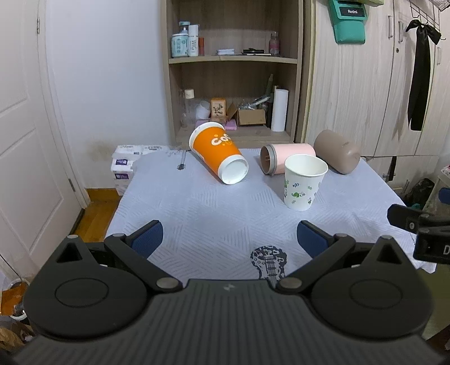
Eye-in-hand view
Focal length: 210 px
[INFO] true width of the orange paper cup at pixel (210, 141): 6.9 centimetres
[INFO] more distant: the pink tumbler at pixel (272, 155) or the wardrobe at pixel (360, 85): the wardrobe
